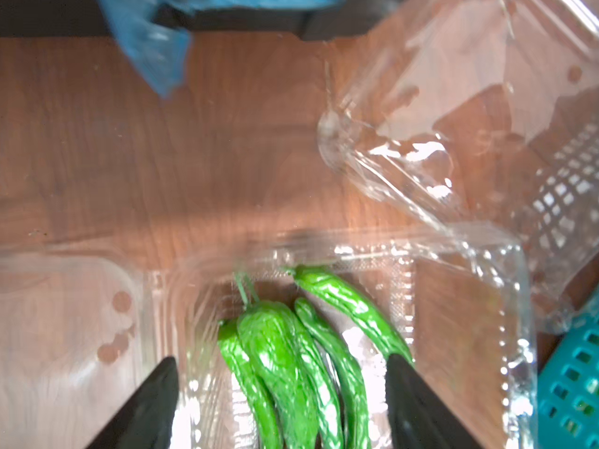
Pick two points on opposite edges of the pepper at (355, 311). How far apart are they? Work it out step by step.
Actual size ≈ 7.5 cm
Edge pixels: (301, 265), (412, 359)
Size in pixels = √((412 − 301)² + (359 − 265)²) = 145 px
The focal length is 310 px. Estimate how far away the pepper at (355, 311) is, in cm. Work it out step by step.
Distance = focal length × actual size ÷ size in pixels = 310 × 7.5 ÷ 145 = 16.0 cm
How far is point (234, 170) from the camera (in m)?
0.15
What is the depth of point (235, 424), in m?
0.16
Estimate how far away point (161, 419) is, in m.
0.08
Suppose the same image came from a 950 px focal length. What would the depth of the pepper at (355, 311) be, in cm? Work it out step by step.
Distance = focal length × actual size ÷ size in pixels = 950 × 7.5 ÷ 145 = 49.1 cm
